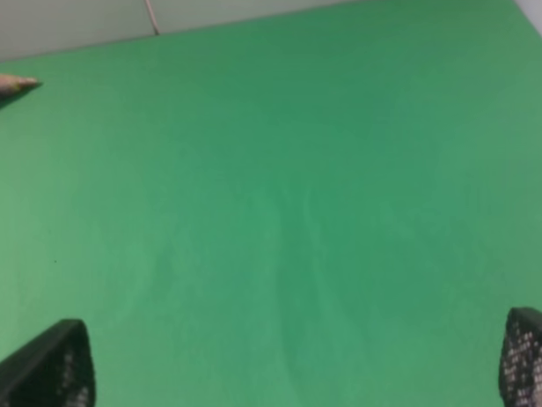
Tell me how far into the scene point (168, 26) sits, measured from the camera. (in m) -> 0.637 m
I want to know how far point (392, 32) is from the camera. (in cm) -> 59.8 cm
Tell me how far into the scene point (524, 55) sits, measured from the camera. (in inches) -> 21.4 in
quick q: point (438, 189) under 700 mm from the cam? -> yes
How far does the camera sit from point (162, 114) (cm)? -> 54.7 cm
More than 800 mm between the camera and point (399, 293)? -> no
